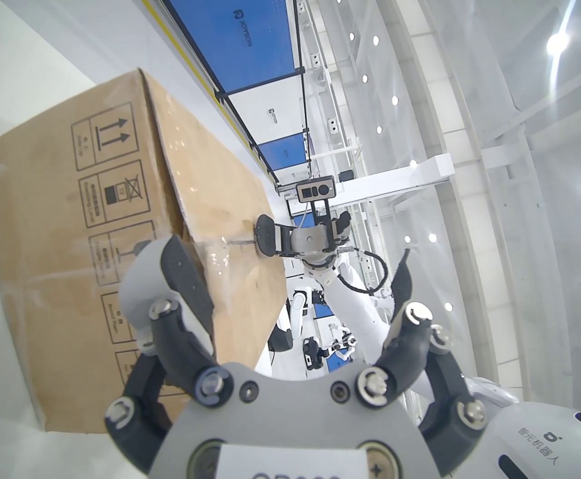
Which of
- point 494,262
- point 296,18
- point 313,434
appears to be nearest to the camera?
point 313,434

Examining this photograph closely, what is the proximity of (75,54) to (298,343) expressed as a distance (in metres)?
4.837

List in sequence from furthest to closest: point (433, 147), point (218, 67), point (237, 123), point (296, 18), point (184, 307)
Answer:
1. point (433, 147)
2. point (237, 123)
3. point (218, 67)
4. point (296, 18)
5. point (184, 307)

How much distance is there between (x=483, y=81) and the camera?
429.8cm

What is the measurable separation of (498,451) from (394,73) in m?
8.198

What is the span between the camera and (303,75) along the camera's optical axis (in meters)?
2.658

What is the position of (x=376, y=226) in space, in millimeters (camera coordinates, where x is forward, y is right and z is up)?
(8105, 3010, 525)

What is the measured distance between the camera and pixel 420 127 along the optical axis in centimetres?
601.1

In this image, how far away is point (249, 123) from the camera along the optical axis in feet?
11.042

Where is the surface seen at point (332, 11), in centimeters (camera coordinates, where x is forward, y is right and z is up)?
(554.1, 97.1, 628.7)

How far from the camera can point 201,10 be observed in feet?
5.627

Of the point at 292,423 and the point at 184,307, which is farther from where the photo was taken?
the point at 184,307

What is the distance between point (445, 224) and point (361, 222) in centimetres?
288.6

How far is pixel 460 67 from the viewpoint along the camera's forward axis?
4.702 m

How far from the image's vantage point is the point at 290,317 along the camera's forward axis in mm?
2303

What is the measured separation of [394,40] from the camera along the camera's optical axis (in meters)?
5.720

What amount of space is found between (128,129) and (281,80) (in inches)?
125.48

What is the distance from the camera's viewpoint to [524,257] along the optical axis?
448.3 cm

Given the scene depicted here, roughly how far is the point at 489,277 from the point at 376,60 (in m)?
6.761

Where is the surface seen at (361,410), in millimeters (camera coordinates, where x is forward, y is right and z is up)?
(55, 17, -45)

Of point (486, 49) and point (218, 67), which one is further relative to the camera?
point (486, 49)

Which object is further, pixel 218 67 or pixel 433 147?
pixel 433 147

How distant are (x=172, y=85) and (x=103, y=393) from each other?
7.278 ft
